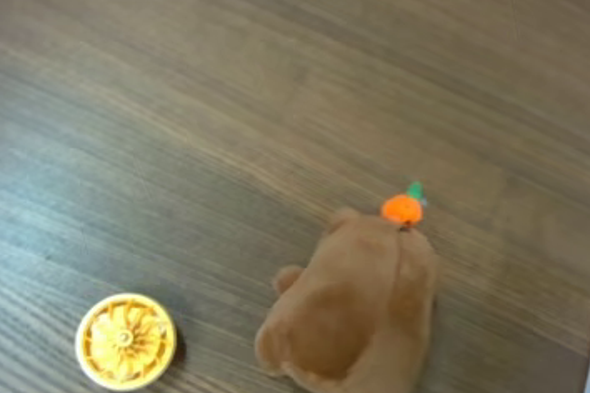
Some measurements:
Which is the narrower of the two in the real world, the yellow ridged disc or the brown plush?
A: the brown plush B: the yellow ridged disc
B: the yellow ridged disc
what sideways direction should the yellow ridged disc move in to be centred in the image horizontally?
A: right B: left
A: right
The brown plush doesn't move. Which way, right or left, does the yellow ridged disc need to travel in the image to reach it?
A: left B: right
B: right
